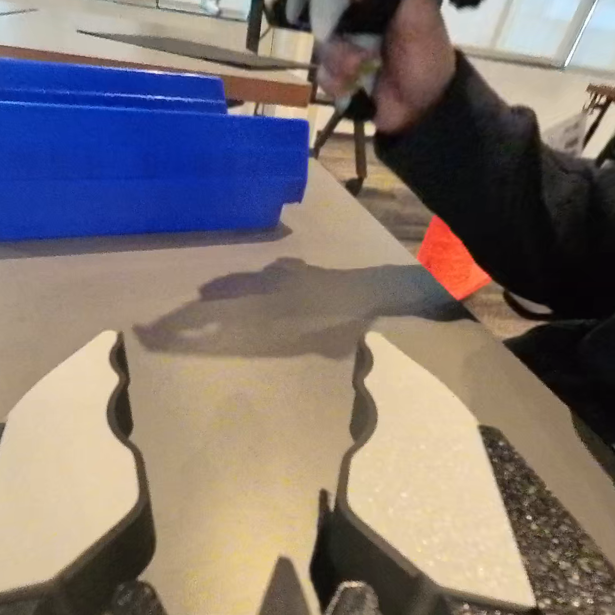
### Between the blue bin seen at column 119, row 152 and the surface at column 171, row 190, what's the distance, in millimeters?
55

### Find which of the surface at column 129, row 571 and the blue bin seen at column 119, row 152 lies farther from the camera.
blue bin seen at column 119, row 152

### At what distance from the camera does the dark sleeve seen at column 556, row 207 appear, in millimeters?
358

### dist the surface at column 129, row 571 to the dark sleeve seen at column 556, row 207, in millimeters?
377

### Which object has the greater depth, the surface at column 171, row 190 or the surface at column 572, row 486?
surface at column 171, row 190

